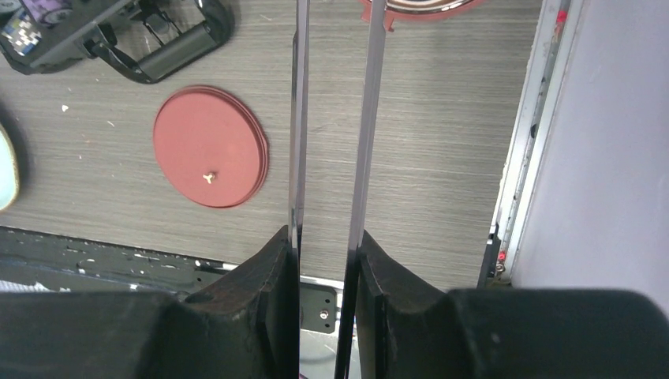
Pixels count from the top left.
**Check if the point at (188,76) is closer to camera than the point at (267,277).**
No.

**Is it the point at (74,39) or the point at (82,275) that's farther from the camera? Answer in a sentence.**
Of the point at (74,39) and the point at (82,275), the one farther from the camera is the point at (82,275).

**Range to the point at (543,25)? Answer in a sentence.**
Relative to the camera, the point at (543,25) sits at a depth of 0.313 m.

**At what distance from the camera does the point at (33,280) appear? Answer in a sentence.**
Relative to the camera, the point at (33,280) sits at a depth of 0.555 m.

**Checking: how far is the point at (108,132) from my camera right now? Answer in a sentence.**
The estimated depth of the point at (108,132) from the camera is 0.419 m.

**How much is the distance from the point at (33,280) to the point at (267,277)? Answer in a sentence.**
The segment joining the point at (33,280) and the point at (267,277) has a length of 0.674 m.

